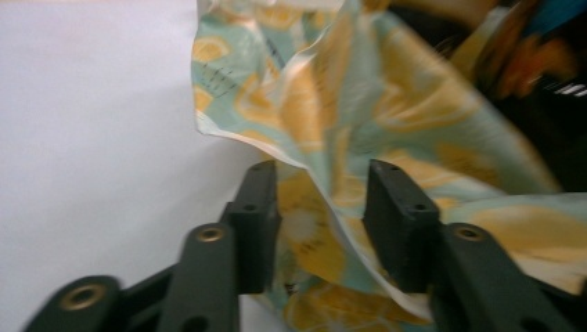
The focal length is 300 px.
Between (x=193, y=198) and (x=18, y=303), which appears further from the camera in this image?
(x=193, y=198)

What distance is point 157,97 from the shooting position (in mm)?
223

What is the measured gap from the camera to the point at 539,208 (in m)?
0.081

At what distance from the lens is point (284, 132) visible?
0.119m

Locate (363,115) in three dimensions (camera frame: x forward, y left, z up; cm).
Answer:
(11.7, -2.7, 2.0)

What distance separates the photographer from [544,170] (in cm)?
10.5

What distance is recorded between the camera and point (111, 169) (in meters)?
0.171

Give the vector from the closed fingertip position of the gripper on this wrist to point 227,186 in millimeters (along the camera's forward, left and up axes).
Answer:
(65, 49, -4)

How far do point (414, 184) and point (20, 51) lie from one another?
297mm

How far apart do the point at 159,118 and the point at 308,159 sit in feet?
0.476

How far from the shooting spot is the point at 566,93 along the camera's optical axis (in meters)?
0.097

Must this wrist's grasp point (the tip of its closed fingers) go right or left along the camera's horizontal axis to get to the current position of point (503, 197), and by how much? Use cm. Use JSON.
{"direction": "right", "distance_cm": 5.3}

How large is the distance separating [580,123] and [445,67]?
49 mm

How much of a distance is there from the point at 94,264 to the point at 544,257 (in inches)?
6.49

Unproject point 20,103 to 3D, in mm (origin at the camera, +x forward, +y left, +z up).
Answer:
(193, 177, 41)

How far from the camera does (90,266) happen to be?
133mm

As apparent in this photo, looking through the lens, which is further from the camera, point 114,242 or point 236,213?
point 114,242

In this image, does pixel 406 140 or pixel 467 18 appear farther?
pixel 467 18

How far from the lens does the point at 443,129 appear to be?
0.095 metres

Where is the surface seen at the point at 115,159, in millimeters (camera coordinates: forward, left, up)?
(176, 105, 4)

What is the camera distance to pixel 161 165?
179 millimetres

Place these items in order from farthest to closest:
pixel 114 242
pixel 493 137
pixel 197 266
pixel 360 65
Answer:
pixel 114 242 > pixel 360 65 > pixel 493 137 > pixel 197 266

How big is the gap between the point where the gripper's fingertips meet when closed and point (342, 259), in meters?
0.030

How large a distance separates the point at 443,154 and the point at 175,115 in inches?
7.08

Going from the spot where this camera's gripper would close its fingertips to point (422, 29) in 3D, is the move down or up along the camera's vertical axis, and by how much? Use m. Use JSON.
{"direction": "up", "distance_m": 0.067}

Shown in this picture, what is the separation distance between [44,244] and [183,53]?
19.4 centimetres

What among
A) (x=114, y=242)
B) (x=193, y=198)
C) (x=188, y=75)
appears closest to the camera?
(x=114, y=242)
